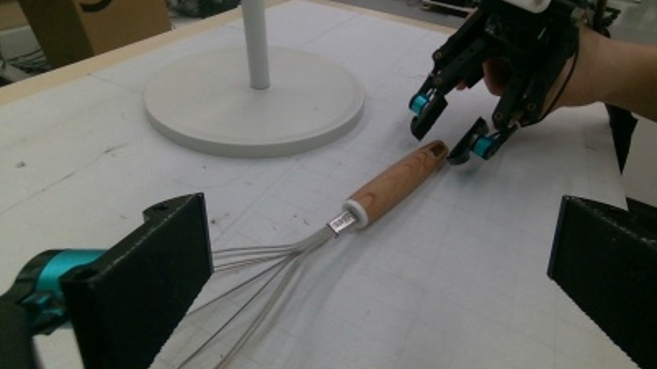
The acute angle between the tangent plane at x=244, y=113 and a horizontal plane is 1 deg.
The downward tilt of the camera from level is 41 deg.
